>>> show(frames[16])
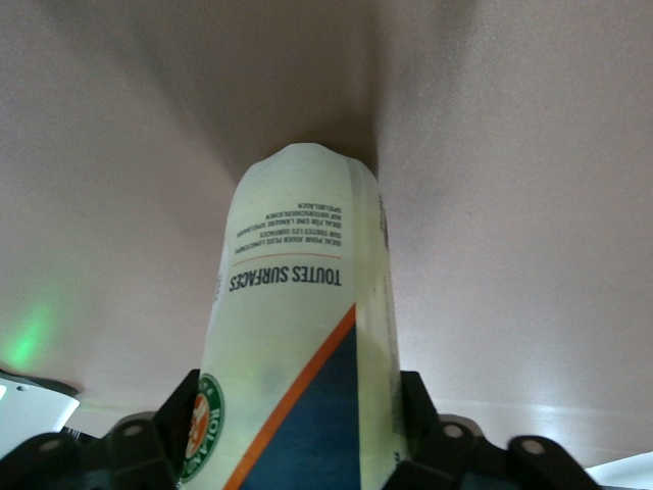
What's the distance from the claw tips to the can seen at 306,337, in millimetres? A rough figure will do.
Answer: 59 mm in a straight line.
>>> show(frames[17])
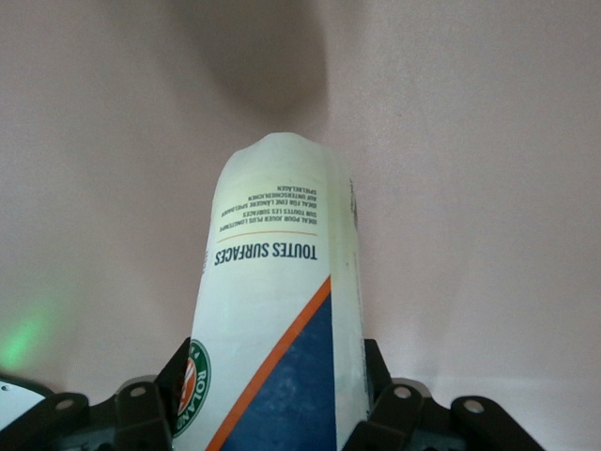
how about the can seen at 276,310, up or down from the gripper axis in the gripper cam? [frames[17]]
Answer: It has to go up to point at the can seen at 276,310.
